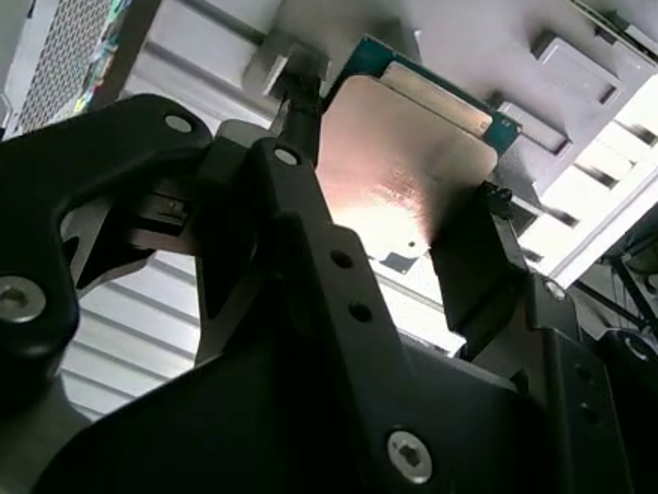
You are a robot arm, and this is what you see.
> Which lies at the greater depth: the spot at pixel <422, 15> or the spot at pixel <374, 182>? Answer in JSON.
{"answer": "spot at pixel <422, 15>"}
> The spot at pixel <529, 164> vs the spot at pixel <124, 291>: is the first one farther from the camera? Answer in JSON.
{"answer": false}
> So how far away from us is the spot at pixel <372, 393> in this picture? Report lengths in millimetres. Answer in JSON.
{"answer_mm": 68}
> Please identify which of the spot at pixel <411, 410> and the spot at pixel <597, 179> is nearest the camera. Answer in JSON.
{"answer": "spot at pixel <411, 410>"}
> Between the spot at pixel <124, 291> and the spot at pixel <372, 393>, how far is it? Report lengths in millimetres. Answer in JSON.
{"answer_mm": 457}
